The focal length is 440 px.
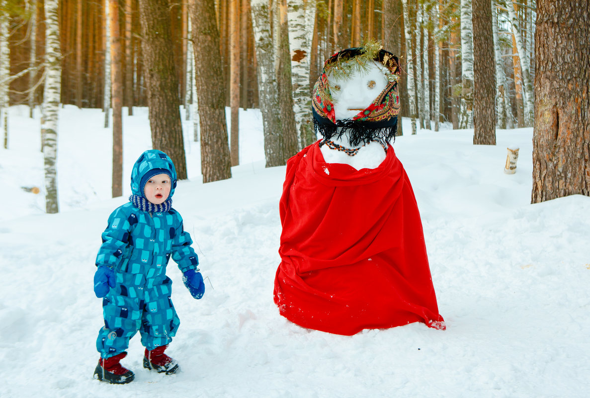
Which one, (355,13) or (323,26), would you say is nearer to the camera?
(355,13)

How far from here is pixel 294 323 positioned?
9.77ft

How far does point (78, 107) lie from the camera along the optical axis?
2427 cm

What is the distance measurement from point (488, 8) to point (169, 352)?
8.51 metres

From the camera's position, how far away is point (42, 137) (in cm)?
1532

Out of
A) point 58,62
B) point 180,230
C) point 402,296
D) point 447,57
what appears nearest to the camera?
point 180,230

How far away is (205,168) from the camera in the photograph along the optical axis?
7.34 metres

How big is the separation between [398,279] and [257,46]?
7.08m

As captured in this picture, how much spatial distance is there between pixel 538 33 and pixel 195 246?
162 inches

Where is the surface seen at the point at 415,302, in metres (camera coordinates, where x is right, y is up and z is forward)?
(0.80, -0.69, 2.91)

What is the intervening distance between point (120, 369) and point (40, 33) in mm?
25249

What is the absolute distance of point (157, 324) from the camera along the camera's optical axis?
229cm

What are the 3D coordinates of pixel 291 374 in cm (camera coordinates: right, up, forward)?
(-2, -94, 235)

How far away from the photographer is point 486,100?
27.0ft

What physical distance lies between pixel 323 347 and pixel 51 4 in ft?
28.0

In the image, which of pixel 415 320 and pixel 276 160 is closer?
pixel 415 320

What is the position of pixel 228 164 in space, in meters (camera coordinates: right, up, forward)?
(-1.12, 0.58, 7.45)

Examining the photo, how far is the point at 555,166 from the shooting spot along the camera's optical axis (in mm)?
4406

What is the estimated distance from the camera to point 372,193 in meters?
2.84

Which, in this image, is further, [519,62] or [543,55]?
[519,62]

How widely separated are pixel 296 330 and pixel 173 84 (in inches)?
222

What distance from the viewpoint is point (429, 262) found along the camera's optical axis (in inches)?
168

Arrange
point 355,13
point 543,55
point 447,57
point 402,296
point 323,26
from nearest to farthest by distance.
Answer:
point 402,296 < point 543,55 < point 355,13 < point 323,26 < point 447,57
